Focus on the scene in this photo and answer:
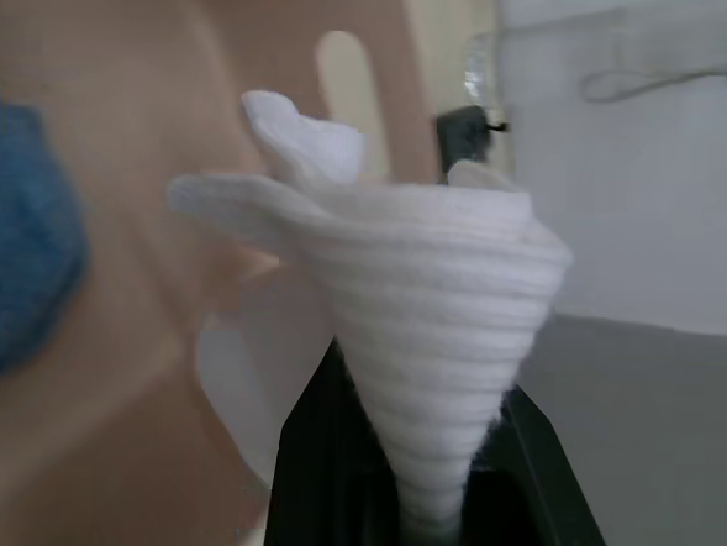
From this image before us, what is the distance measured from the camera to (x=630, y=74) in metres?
0.406

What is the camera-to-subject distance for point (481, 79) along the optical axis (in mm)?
446

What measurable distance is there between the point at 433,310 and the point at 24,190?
5.44 inches

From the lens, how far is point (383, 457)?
5.8cm

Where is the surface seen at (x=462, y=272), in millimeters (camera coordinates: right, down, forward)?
(11, 0, 53)

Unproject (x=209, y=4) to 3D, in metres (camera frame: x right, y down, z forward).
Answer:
(-0.064, -0.112, 0.197)

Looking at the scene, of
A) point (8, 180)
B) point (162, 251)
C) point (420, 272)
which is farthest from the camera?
point (162, 251)

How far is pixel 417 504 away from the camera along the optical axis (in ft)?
0.191

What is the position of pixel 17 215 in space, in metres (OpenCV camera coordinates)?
(-0.099, -0.016, 0.136)

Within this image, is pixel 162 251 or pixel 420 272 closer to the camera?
pixel 420 272

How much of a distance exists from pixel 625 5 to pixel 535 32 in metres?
0.071

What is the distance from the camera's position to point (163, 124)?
7.54 inches

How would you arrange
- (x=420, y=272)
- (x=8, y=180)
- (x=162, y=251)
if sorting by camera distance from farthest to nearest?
(x=162, y=251) → (x=8, y=180) → (x=420, y=272)

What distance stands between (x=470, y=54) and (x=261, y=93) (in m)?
0.388

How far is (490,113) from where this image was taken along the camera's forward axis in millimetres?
467

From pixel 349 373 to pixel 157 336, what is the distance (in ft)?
0.496

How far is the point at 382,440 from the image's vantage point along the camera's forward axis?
6.0 cm

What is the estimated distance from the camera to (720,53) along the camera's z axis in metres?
0.356

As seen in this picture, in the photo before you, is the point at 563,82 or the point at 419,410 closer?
the point at 419,410

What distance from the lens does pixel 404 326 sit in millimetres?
55

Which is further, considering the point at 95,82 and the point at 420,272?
the point at 95,82
